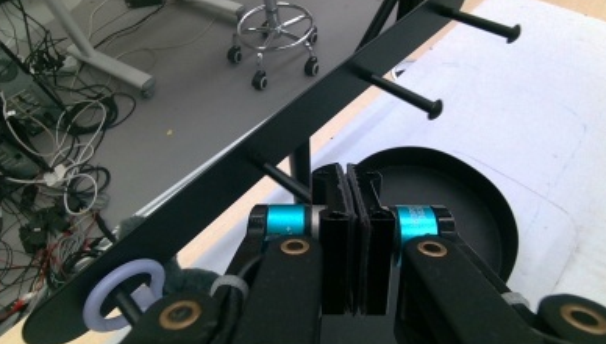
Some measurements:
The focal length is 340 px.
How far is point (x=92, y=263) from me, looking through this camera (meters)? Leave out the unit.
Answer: 0.104
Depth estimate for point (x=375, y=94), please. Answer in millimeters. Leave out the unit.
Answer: 408
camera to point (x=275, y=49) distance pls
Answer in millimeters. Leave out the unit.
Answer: 1368
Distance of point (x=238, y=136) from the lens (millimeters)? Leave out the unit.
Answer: 1255
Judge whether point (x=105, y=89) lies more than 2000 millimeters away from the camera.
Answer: No
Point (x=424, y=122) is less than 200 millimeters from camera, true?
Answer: No
